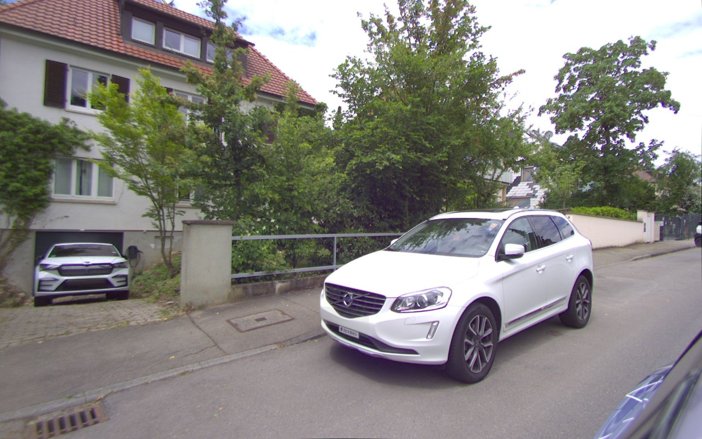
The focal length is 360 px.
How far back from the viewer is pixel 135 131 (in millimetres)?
9048

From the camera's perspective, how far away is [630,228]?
1956 cm

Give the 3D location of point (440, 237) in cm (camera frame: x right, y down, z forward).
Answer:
(149, 34, 575)

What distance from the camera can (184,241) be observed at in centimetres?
569

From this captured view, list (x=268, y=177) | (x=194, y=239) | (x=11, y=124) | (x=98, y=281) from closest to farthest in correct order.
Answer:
(x=194, y=239) < (x=268, y=177) < (x=98, y=281) < (x=11, y=124)

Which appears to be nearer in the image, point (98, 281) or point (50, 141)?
point (98, 281)

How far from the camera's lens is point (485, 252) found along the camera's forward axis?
12.9ft

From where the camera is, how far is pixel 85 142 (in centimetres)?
1269

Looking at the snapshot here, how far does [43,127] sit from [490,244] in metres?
14.1

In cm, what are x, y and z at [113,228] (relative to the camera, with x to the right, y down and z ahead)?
(-850, 48, 1325)

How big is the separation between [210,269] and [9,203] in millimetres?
10340

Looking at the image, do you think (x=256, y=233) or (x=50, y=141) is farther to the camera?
(x=50, y=141)

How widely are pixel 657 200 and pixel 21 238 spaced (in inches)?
2005

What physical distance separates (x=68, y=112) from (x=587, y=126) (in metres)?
26.2

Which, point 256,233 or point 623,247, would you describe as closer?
point 256,233

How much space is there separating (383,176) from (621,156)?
20148mm

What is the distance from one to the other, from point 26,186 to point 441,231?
1313cm

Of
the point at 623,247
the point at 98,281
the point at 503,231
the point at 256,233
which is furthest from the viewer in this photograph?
the point at 623,247

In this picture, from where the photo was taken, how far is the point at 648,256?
49.0 ft

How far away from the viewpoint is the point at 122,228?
1343cm

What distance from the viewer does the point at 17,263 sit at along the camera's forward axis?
11696 mm

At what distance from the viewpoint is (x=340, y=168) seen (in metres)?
9.17

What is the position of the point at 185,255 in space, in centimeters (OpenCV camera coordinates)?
(-252, 61, 567)
